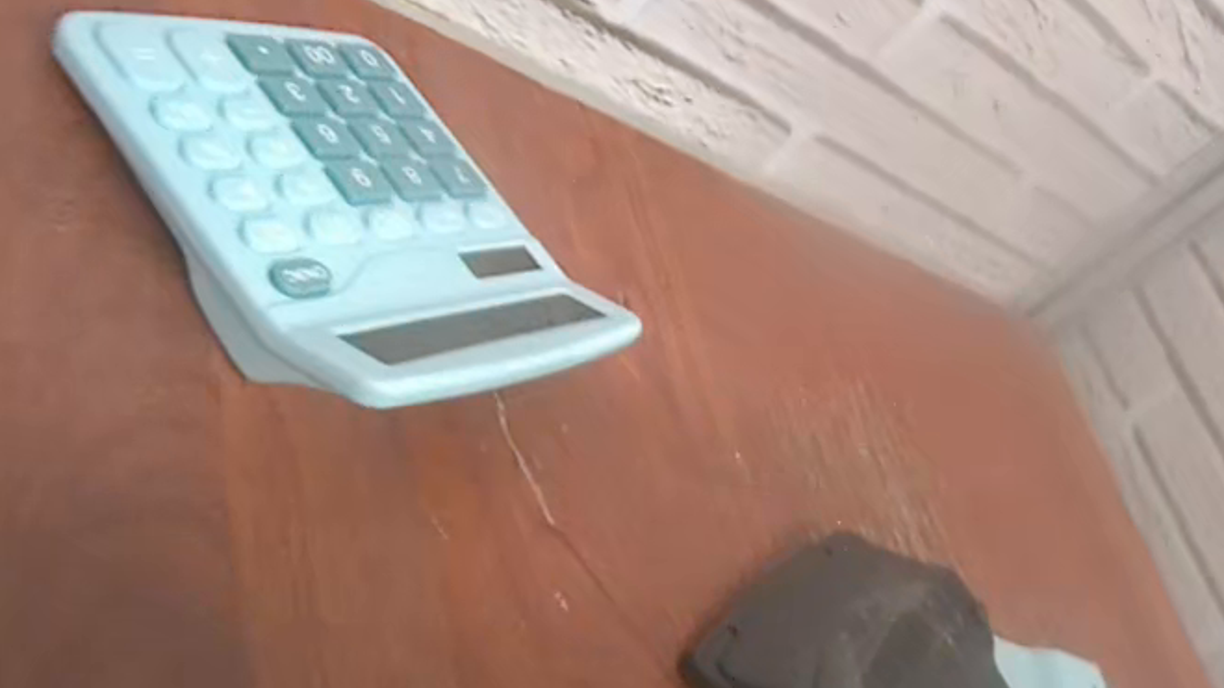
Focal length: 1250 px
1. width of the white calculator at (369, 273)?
Approximately 147 millimeters
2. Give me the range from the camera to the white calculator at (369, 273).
Approximately 349 millimeters
